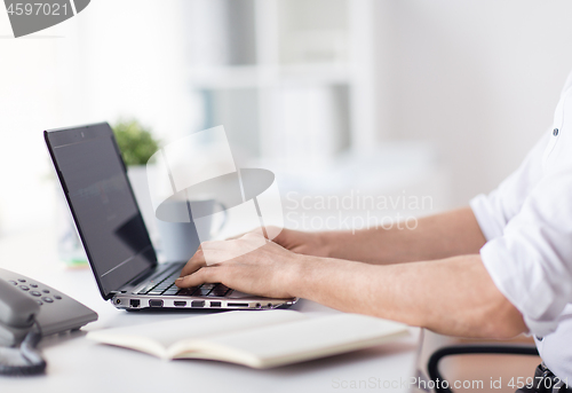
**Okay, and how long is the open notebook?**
Around 0.322 metres.

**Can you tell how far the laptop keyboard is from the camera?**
Around 1.023 metres.

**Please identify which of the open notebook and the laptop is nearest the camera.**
The open notebook.

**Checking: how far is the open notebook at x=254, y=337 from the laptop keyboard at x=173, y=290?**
Around 0.217 metres.

